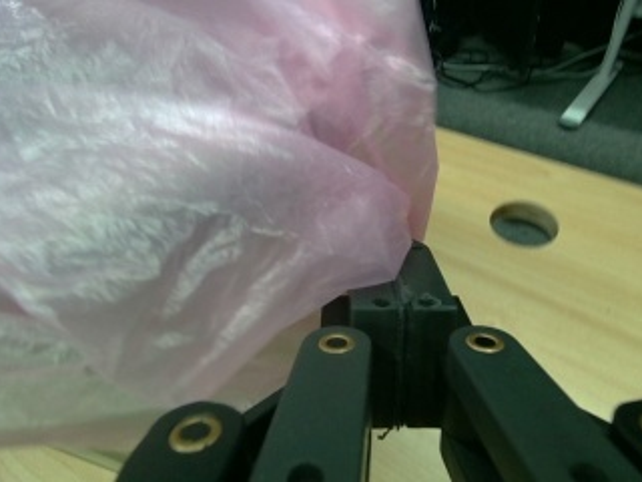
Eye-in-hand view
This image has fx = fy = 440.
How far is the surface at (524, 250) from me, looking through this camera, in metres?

Depth: 0.304 m.

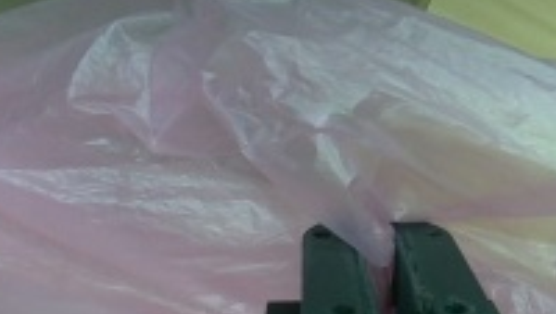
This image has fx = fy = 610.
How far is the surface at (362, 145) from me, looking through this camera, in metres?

Depth: 0.113 m.

